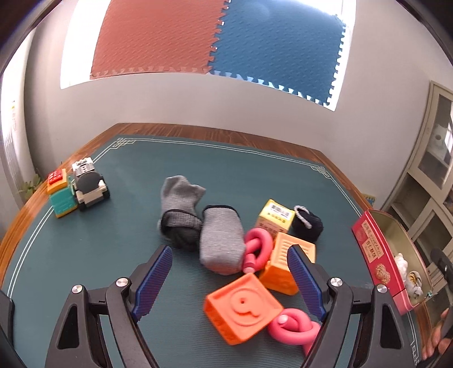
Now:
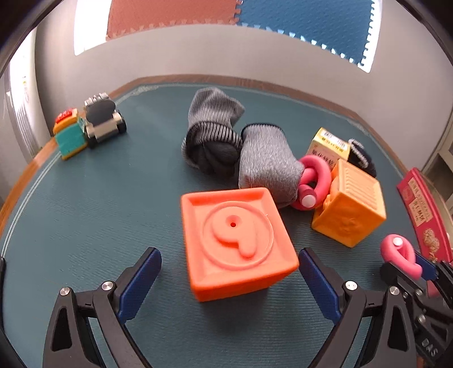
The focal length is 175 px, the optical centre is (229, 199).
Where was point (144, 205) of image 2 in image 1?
[133, 271]
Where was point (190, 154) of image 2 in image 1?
[164, 232]
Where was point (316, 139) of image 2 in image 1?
[262, 214]
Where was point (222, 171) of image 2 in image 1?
[187, 248]
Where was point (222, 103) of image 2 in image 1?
[186, 190]
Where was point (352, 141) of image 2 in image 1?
[297, 208]
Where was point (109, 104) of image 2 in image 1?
[95, 176]
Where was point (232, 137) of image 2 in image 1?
[194, 222]
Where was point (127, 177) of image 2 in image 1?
[116, 246]
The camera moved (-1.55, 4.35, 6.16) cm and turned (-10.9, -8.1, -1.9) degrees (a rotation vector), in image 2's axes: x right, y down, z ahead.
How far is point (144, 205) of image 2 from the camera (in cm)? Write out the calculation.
Match in image 1: (133, 271)
Lens distortion: too large to triangulate
Depth ≈ 14.8 cm
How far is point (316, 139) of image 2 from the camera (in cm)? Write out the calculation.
Match in image 1: (262, 214)
Lens distortion: too large to triangulate
Depth ≈ 16.2 cm
